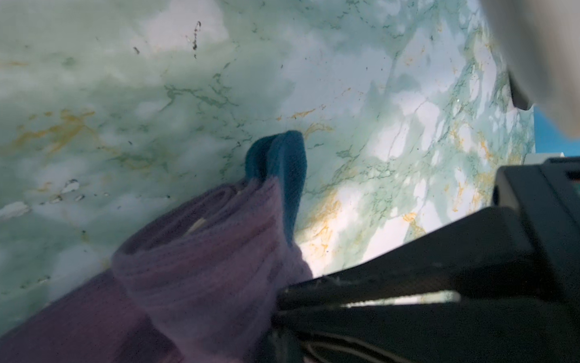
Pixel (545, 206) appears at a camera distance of 3.0 inches.
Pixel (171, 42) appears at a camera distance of 4.3 inches.
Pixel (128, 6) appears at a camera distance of 3.9 inches.
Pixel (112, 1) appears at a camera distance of 3.8 inches.
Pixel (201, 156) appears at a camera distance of 4.7 inches.
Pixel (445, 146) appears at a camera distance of 10.5 inches.
